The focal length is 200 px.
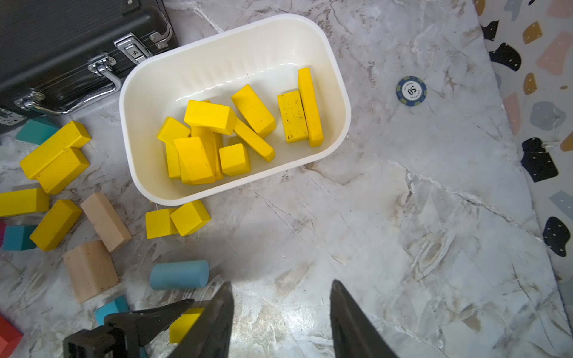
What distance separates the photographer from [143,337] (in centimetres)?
17.1

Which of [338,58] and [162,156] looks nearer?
[162,156]

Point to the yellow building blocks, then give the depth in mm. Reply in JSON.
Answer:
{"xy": [211, 115], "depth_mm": 226}

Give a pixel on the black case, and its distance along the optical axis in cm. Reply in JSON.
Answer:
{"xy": [62, 40], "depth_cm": 24.2}

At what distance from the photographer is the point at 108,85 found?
293mm

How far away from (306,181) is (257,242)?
10.0cm

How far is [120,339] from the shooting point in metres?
0.164

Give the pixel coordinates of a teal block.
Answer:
(35, 130)

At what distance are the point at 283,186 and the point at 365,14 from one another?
10.45 inches

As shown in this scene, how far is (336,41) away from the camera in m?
0.293

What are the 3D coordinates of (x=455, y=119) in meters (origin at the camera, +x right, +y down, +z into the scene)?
(0.234, -0.073, 0.271)

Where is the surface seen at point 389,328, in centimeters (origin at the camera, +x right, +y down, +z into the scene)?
(13.1, 17.1, 24.4)

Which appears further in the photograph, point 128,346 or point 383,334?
point 383,334

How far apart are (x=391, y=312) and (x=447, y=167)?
18.8cm

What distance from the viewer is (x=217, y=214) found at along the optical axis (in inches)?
10.65

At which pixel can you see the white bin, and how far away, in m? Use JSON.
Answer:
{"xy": [236, 55], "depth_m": 0.257}

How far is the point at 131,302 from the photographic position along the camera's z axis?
0.262 meters

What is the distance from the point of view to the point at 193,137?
232 mm

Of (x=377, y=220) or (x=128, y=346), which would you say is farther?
(x=377, y=220)

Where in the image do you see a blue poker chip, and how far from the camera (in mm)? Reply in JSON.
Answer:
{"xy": [411, 90], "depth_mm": 276}

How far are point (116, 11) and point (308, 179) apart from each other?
1.006ft

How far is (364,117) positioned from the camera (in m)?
0.277

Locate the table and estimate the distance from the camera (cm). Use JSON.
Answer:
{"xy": [403, 217], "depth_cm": 25.9}
